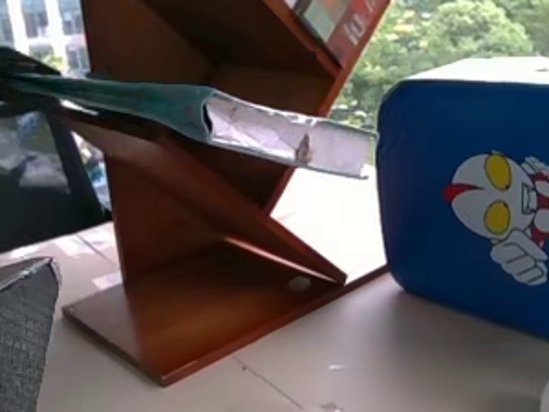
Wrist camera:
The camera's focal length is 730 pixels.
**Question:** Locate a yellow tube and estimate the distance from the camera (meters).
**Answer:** I can't answer that: there isn't a yellow tube in the photo.

